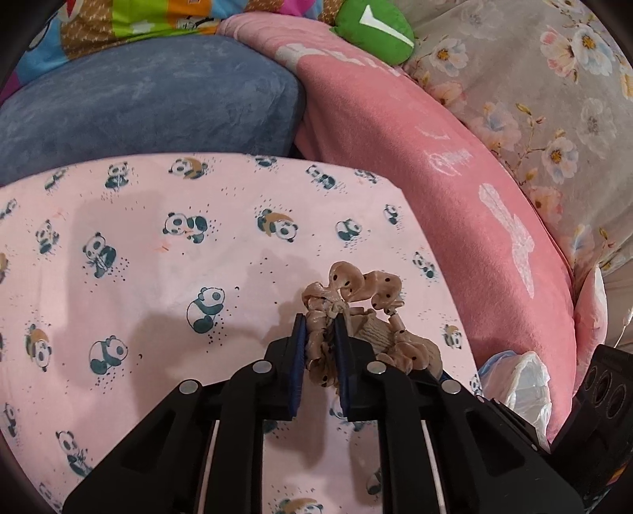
Hey, which is nearer the camera, the beige dotted scrunchie located at (356, 281) or pixel (423, 309)? Answer: the beige dotted scrunchie located at (356, 281)
Tell me the distance between the beige dotted scrunchie located at (356, 281) and the pink blanket located at (434, 165). Answer: approximately 11.3 inches
Could you estimate how far the beige ribbed sock located at (375, 327) is from the camera? Answer: approximately 5.2 inches
is the camera less than 30 inches away from the pink blanket located at (434, 165) Answer: yes
Compute the norm of the vector from the blue cushion located at (151, 102) to the beige ribbed sock located at (375, 327). Answer: approximately 15.5 inches
Is the pink panda-print cover located at (158, 257) in front of the blue cushion located at (151, 102), as seen from the camera? Answer: yes
